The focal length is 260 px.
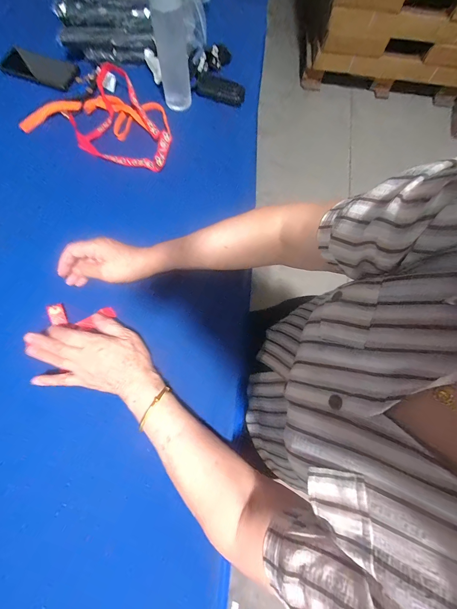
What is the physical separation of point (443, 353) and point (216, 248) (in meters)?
0.295

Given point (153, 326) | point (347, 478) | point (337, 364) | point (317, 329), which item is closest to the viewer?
point (347, 478)

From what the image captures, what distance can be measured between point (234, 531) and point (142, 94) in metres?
0.852

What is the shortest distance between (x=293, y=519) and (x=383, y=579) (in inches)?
3.91

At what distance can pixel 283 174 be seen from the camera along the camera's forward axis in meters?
1.546

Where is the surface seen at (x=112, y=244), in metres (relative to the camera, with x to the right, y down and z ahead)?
(-0.183, -0.094, 0.404)

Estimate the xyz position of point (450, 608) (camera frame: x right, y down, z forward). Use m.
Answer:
(0.128, 0.175, 0.148)

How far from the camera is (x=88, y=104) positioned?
573 millimetres

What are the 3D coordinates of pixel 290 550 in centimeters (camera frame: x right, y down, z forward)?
(5.7, 22.6, 23.6)

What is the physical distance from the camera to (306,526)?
0.244 m

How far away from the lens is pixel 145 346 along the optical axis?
39.3cm

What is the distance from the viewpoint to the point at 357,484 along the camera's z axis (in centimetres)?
20.0

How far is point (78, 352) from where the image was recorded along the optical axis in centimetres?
35.9

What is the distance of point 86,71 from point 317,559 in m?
0.933

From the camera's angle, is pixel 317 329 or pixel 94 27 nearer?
pixel 317 329

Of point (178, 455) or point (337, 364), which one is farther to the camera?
point (178, 455)

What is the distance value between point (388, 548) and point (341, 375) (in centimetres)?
12.2

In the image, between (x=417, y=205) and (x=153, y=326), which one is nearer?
(x=417, y=205)

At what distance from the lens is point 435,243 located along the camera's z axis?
20.4 cm

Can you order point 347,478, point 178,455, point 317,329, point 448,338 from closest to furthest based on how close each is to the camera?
point 448,338
point 347,478
point 317,329
point 178,455

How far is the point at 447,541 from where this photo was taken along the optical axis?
0.507 ft

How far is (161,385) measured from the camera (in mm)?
370

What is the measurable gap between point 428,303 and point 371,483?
0.146 m
